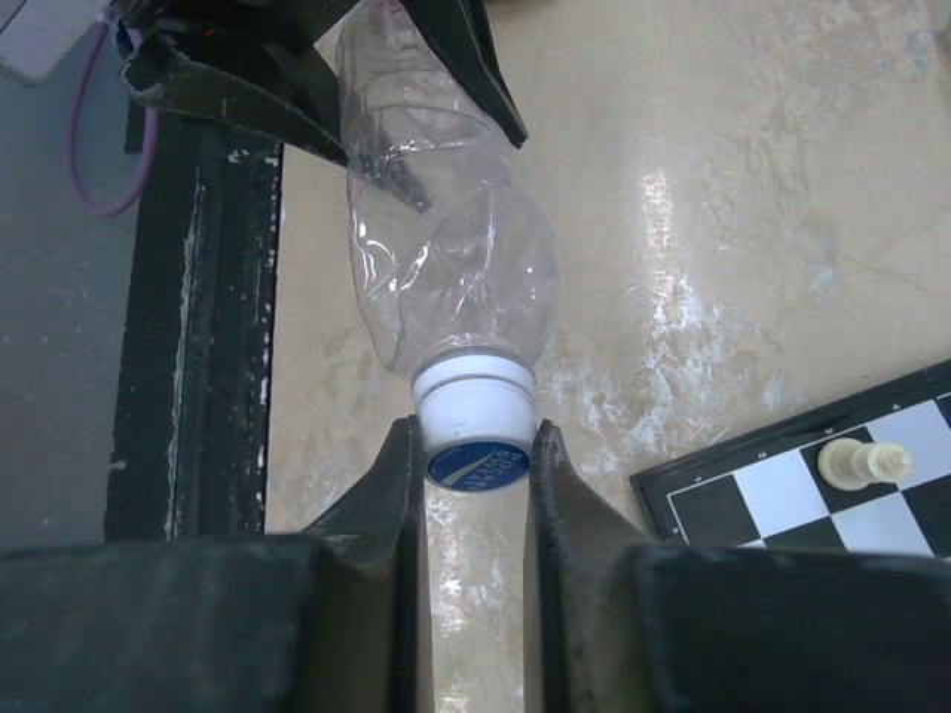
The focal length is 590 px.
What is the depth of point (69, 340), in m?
0.417
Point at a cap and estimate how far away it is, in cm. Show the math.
Pixel: (473, 400)
Endpoints: (472, 353), (477, 490)
Size in the image = √((477 - 472)² + (490 - 353)²) = 137 px
Physical size ≈ 3.4 cm
Depth = focal length · physical size / size in the image = 590 · 3.4 / 137 = 14.6 cm
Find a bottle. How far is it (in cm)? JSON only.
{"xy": [453, 256], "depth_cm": 15.4}
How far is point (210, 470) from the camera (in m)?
0.379
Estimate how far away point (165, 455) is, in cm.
38.4
